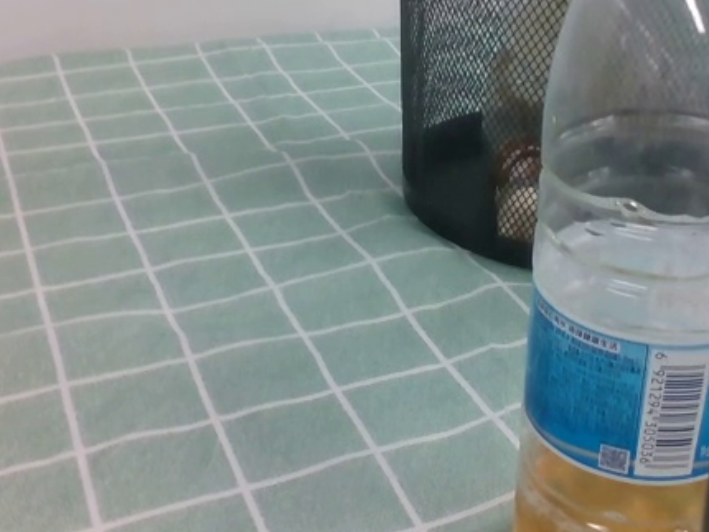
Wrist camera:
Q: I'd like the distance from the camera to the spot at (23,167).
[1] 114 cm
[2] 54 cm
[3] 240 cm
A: 2
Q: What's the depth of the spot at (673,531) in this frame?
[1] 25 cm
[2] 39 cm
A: 1
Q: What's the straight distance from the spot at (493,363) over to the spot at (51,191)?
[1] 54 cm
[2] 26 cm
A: 2
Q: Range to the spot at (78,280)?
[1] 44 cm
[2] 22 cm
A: 1
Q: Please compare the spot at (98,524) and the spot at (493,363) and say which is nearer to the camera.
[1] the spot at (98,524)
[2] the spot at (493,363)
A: 1
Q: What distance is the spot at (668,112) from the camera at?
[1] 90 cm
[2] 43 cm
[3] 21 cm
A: 3
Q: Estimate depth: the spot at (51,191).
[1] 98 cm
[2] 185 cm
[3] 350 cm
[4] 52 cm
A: 4
